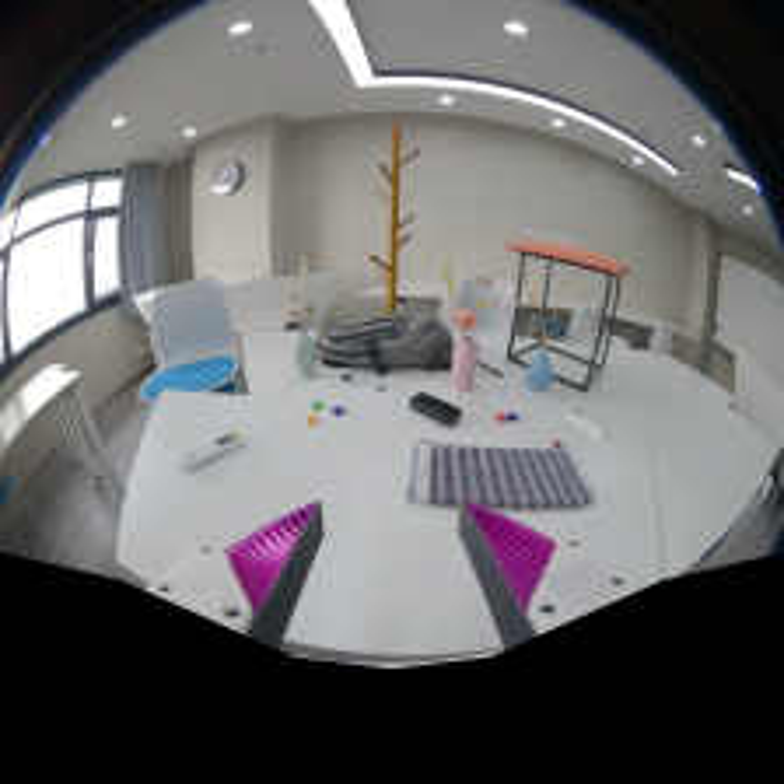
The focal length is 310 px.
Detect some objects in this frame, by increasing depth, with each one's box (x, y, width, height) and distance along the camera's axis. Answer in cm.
1. white remote control: [175, 430, 70, 42]; 53.2 cm
2. striped cloth: [406, 441, 189, 70]; 55.9 cm
3. black case: [410, 392, 52, 35]; 74.7 cm
4. pink vase: [452, 336, 28, 56]; 83.7 cm
5. blue vase: [525, 350, 28, 42]; 87.1 cm
6. green vase: [294, 329, 24, 49]; 89.4 cm
7. gray backpack: [315, 312, 137, 62]; 97.0 cm
8. white chair: [140, 280, 98, 122]; 122.3 cm
9. wooden coat rack: [371, 122, 49, 193]; 143.1 cm
10. white chair: [224, 273, 119, 59]; 171.4 cm
11. white chair: [458, 276, 56, 60]; 198.4 cm
12. white chair: [564, 304, 62, 46]; 231.6 cm

